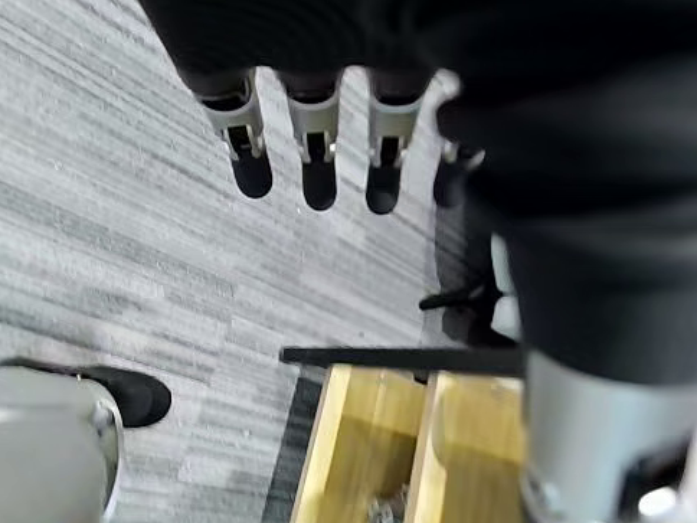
**Quick one: point [455, 196] nearer the lens than point [205, 56]? True or false?**
False

**How far off is point [208, 51] from whoever took this picture?**
3 in

**What is the direct line distance between point [455, 196] and point [205, 56]?**
4 in

